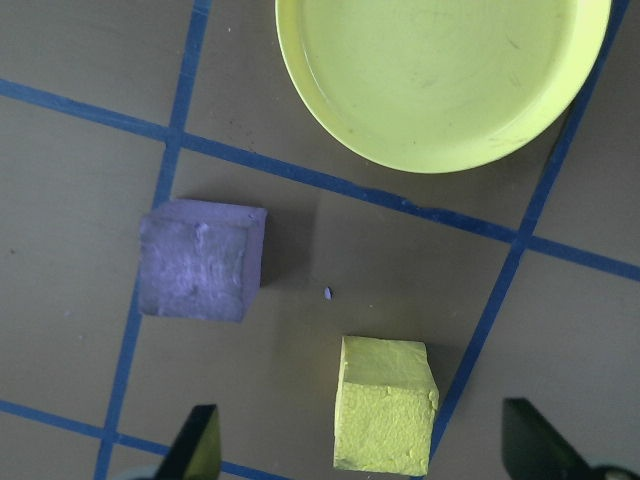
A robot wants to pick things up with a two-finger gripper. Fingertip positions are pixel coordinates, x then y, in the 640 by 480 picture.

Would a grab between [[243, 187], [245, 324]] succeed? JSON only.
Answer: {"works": true}

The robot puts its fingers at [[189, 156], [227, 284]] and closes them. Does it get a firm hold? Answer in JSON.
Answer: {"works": false, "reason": "finger_hits_object"}

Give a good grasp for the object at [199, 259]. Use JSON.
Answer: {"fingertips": [[145, 211], [270, 279]]}

